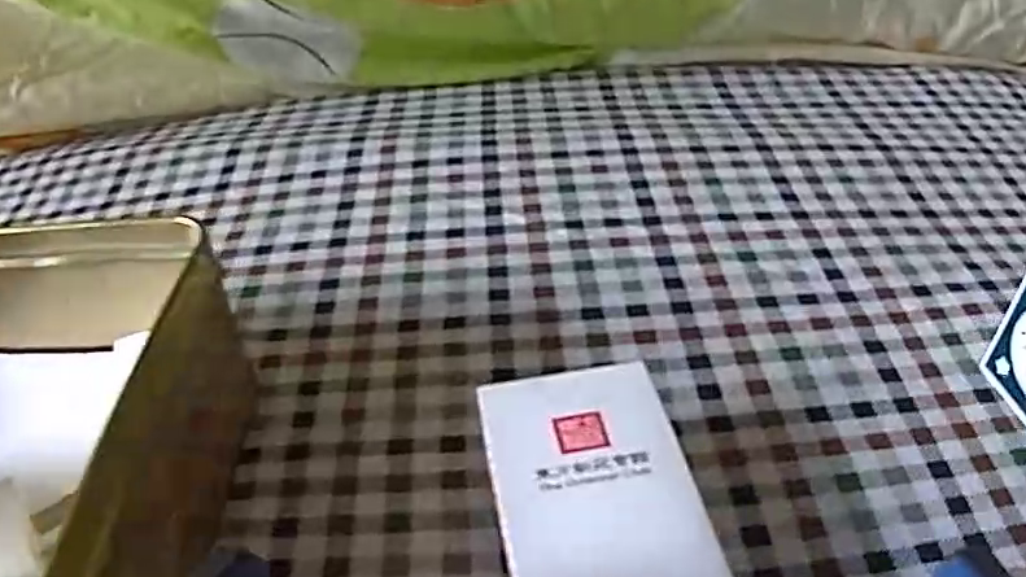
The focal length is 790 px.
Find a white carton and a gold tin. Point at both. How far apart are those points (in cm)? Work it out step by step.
White carton: pixel (611, 546), depth: about 14.5 cm
Gold tin: pixel (157, 429), depth: about 14.4 cm
Gap across the image: about 9.5 cm
Depth gap = 14.5 - 14.4 = 0.1 cm
Distance = sqrt(gap across the image^2 + depth gap^2) = sqrt(9.5^2 + 0.1^2) = 9.5 cm
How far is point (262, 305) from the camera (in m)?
0.238
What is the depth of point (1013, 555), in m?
0.170
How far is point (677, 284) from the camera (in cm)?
25.0
